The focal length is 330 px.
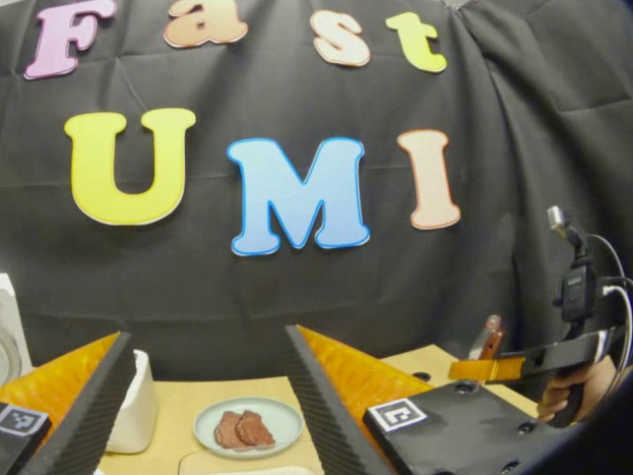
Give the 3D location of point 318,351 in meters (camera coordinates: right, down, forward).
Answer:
(0.004, 0.058, 0.141)

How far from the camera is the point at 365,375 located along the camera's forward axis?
0.12 meters

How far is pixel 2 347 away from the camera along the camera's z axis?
0.26 metres

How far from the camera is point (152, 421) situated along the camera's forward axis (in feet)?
1.80

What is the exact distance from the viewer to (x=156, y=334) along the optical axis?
780 mm

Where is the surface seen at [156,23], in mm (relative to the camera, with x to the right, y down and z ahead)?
(-430, -742, 697)

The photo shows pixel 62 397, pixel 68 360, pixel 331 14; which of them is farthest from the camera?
pixel 331 14

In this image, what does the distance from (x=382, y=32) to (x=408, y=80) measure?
0.22 meters

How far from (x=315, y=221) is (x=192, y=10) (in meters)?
0.83

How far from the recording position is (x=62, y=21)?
581mm

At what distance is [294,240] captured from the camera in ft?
2.78

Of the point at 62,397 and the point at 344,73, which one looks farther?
the point at 344,73

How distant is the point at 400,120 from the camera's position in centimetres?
91.4

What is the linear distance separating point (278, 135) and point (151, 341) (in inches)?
28.70

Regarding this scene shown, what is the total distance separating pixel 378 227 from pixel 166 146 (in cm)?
63.1

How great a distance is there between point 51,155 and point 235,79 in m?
0.58

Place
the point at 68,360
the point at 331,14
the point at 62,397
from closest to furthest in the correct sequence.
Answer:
the point at 62,397, the point at 68,360, the point at 331,14

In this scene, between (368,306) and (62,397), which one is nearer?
(62,397)

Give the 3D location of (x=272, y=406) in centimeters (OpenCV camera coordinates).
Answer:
(-6.4, 46.2, 68.9)

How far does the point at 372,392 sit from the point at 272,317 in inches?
31.16

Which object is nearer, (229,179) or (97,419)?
(97,419)

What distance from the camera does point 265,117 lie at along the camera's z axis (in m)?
0.80

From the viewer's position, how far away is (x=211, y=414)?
0.63 m
